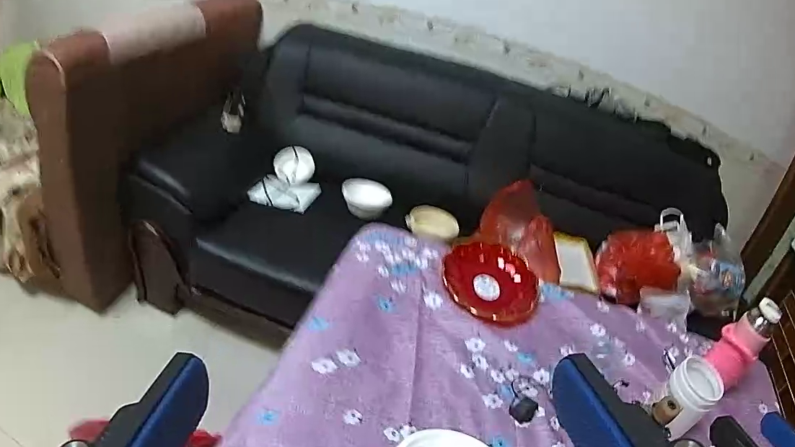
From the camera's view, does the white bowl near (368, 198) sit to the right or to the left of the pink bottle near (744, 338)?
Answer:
left
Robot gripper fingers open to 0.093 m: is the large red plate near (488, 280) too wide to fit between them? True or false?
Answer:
true
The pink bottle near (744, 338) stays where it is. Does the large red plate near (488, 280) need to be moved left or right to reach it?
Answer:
right
